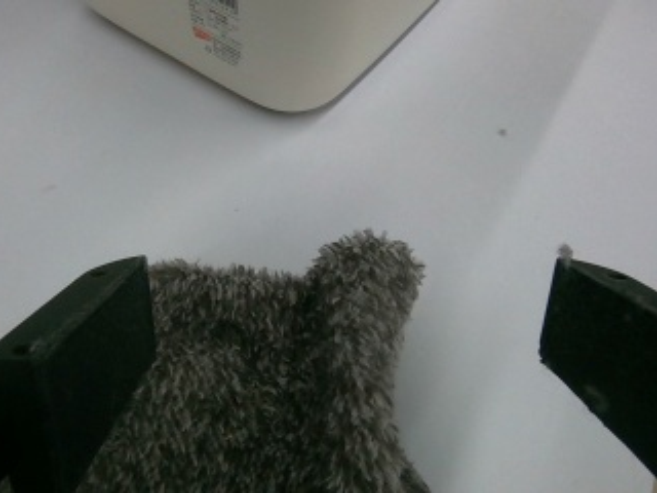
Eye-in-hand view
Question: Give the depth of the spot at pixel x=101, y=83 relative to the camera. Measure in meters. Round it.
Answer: It's about 0.22 meters away.

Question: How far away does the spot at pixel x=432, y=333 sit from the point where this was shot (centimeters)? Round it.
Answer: I'd estimate 18 centimeters.

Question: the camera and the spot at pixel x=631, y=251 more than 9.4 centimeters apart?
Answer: Yes.

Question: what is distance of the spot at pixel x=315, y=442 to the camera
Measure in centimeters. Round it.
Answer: Its depth is about 10 centimeters.

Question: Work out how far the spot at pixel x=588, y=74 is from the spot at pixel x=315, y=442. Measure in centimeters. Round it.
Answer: I'd say 27 centimeters.

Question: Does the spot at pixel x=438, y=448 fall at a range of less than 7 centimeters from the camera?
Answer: No.

